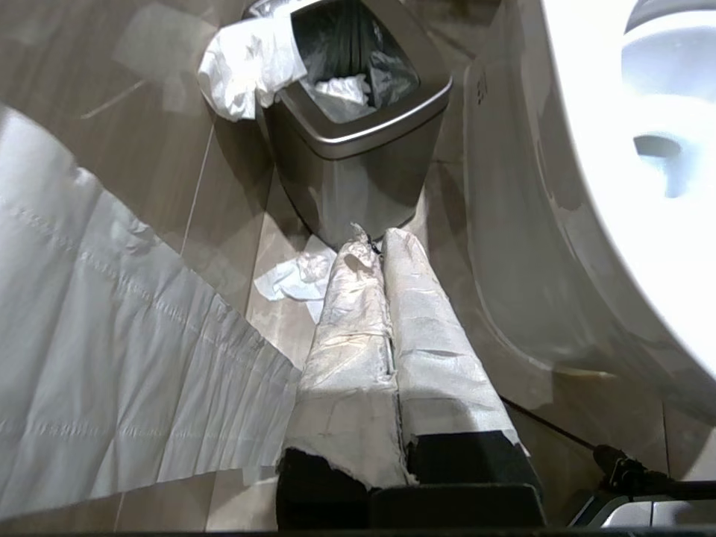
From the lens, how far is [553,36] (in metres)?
0.383

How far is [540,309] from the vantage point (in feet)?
2.145

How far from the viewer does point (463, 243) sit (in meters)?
0.808

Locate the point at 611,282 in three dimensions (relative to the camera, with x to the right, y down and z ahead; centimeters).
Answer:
(17.3, 1.0, 34.0)

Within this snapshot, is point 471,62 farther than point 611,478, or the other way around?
point 471,62

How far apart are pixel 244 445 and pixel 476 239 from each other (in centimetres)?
51.5

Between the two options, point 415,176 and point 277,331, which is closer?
point 415,176

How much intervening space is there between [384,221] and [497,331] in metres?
0.242

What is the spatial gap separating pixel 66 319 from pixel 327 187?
0.459m

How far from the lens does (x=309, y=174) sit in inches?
23.13

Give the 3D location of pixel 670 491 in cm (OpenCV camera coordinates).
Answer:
(28.0, 20.1, 44.3)

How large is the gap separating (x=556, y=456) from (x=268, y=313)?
46.0 cm

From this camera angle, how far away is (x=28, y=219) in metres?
0.129

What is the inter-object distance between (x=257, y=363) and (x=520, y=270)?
1.368 ft

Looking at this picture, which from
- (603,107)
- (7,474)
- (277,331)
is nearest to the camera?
(7,474)

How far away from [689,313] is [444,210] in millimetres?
543

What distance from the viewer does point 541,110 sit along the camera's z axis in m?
0.403

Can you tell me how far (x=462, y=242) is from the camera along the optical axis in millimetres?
809

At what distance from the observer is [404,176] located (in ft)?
2.076

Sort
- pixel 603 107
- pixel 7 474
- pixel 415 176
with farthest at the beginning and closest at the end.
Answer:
pixel 415 176, pixel 603 107, pixel 7 474

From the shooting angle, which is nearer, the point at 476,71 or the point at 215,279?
the point at 215,279

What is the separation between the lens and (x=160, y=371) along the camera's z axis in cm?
21.7

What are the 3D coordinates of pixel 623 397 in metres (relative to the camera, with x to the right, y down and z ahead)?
(0.384, 0.187, 0.719)
